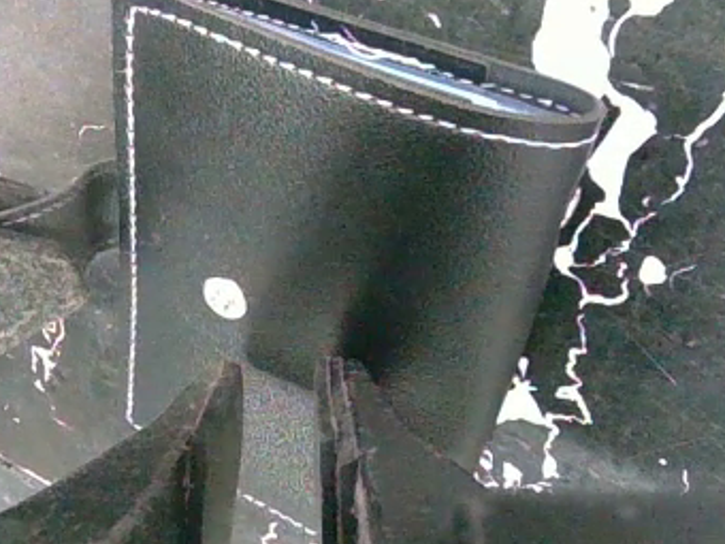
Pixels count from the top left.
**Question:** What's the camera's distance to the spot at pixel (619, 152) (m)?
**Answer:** Depth: 0.126 meters.

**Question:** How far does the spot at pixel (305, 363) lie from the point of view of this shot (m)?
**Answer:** I'd estimate 0.154 meters.

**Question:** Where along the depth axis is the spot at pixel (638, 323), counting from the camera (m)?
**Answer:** 0.137 meters.

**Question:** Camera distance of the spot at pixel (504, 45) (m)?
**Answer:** 0.126 meters from the camera.

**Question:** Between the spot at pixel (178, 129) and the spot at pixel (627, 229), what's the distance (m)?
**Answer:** Close to 0.074 meters.

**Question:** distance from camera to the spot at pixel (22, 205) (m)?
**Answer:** 0.145 meters.

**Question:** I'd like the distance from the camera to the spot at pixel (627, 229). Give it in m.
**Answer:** 0.131 meters, roughly.

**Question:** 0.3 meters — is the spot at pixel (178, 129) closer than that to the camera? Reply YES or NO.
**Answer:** YES

